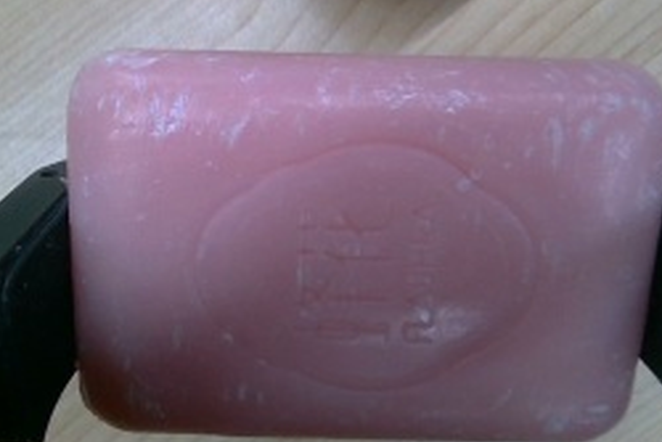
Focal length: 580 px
**What is the longest dimension of the pink soap bar seen at x=366, y=223?
A: 573 millimetres B: 149 millimetres C: 76 millimetres D: 292 millimetres**
C

**What's the pink soap bar seen at x=366, y=223's width?
A: 49 millimetres B: 15 millimetres C: 33 millimetres D: 22 millimetres**
A

**Quick one: depth of the pink soap bar seen at x=366, y=223?
A: 108 millimetres B: 249 millimetres C: 164 millimetres D: 71 millimetres**
D

